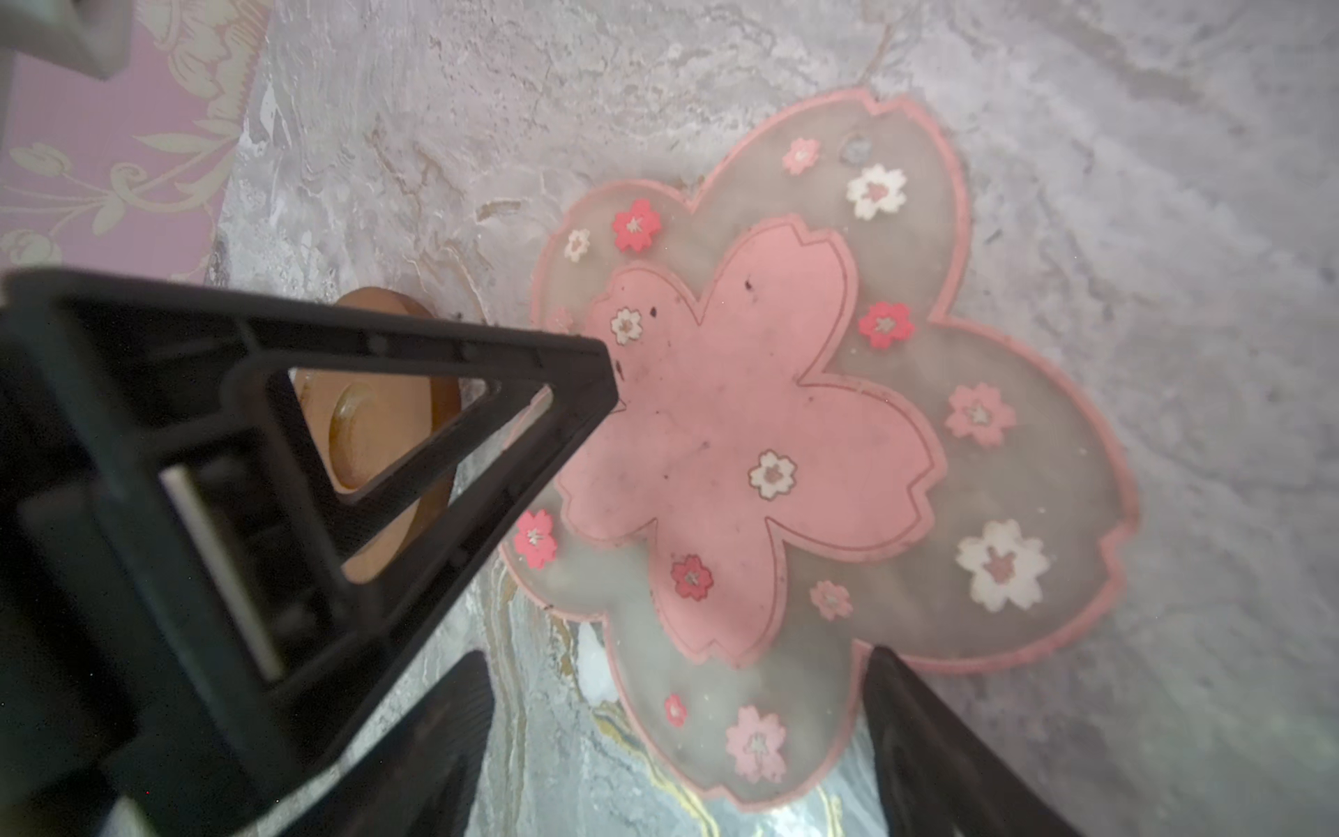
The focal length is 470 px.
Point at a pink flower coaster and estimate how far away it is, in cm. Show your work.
Pixel: (761, 434)
Edges: (631, 182), (892, 646)
Apparent size = sqrt((892 - 631)**2 + (646 - 182)**2) = 532 px
Real size ~ 12.9 cm
Distance from the camera = focal length * real size / apparent size = 470 * 12.9 / 532 = 11.4 cm
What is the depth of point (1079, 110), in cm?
8.7
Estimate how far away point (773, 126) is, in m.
0.118
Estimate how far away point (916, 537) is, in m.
0.096
